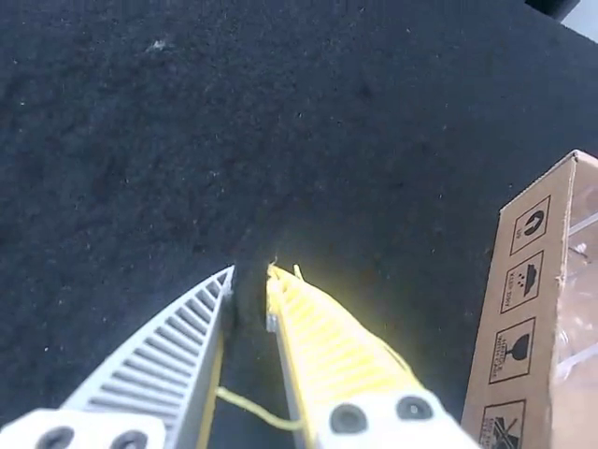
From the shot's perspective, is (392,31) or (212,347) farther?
(392,31)

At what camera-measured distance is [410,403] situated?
7.8 centimetres

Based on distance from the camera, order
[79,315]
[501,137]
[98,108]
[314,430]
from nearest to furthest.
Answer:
1. [314,430]
2. [79,315]
3. [98,108]
4. [501,137]

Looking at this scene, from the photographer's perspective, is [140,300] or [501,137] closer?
[140,300]

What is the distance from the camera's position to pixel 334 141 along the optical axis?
0.748 feet

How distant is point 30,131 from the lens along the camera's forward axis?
0.636 ft

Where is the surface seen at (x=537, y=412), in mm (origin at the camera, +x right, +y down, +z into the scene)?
(75, 58, 127)

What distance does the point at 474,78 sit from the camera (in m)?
0.281

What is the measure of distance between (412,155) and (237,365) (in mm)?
145

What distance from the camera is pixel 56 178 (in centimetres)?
18.5

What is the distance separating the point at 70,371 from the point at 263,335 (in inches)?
2.76

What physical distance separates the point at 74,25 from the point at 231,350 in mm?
195

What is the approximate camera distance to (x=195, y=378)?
0.091 m

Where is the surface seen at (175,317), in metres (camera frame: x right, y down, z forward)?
(-0.029, 0.025, 0.108)

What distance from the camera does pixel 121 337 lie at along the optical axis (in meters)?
0.159

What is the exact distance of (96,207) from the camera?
0.596 ft

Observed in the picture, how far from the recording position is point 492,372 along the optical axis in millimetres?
161

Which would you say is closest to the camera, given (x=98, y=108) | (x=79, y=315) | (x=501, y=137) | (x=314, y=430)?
(x=314, y=430)

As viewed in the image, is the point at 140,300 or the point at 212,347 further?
the point at 140,300

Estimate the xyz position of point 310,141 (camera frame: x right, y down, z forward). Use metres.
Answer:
(0.012, -0.041, 0.224)

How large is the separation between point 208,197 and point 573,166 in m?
0.157

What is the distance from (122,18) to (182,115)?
0.079 metres

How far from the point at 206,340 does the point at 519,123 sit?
0.816 feet
